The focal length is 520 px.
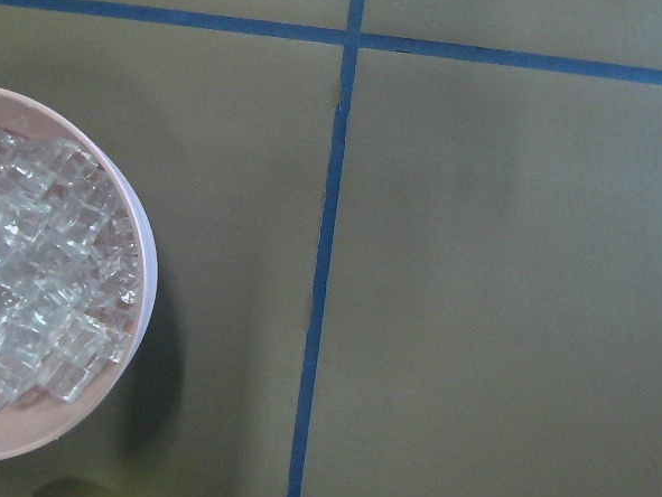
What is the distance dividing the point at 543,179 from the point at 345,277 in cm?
15.4

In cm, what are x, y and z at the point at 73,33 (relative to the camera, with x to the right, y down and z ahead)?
(-18.0, -15.1, 36.4)

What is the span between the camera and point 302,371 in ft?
1.210

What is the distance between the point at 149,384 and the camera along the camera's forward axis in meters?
0.371

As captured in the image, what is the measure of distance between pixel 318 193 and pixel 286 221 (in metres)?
0.030

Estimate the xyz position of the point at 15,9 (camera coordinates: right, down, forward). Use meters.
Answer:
(-0.221, -0.168, 0.364)

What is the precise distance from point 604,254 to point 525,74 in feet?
0.451

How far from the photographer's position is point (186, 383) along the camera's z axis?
370 mm

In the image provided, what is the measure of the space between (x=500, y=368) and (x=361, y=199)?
0.509 ft

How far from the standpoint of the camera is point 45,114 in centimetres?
27.1

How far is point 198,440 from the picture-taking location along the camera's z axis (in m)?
0.371

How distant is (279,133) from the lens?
0.363m

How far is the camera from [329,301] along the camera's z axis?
36.7 centimetres

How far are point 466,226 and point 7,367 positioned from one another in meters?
0.309

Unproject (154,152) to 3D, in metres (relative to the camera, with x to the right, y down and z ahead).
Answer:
(-0.124, -0.067, 0.365)

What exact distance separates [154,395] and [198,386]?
3.3 centimetres

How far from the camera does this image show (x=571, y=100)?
359mm

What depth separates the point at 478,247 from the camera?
0.363 m
